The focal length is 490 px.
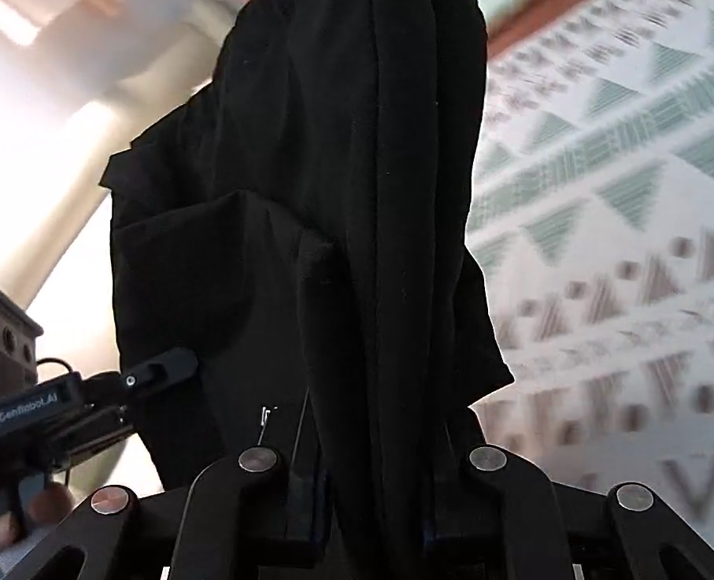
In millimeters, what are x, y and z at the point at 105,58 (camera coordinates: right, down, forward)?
(-933, -826, 1467)

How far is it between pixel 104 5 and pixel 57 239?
3.235ft

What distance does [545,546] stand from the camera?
61mm

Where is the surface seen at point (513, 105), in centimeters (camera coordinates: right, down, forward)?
(20.7, -24.1, 58.5)

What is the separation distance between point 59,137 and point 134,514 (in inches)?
60.32

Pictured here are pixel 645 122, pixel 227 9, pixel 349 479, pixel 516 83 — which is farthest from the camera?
pixel 227 9

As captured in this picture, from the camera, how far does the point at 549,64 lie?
56.3cm

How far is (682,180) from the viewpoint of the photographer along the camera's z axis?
0.31m

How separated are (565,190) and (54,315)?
1192mm

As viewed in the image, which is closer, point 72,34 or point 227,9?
point 72,34

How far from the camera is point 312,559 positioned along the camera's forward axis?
7.4 cm

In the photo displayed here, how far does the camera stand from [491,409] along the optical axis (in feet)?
1.11

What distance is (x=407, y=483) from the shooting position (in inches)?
3.55

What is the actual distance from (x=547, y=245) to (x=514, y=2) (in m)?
0.63

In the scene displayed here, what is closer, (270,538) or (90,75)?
(270,538)

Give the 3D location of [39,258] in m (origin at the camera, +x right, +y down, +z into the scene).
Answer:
(-0.861, -0.065, 1.118)

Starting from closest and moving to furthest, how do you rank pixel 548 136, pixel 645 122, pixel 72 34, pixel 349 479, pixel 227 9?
pixel 349 479 < pixel 645 122 < pixel 548 136 < pixel 72 34 < pixel 227 9

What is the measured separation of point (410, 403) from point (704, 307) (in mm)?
246

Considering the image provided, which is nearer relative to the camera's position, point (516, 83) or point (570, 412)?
point (570, 412)

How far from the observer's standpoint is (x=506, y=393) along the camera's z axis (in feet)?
1.10

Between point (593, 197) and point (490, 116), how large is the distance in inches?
11.13

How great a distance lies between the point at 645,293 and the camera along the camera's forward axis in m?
0.28

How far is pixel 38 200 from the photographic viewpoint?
1.14 meters
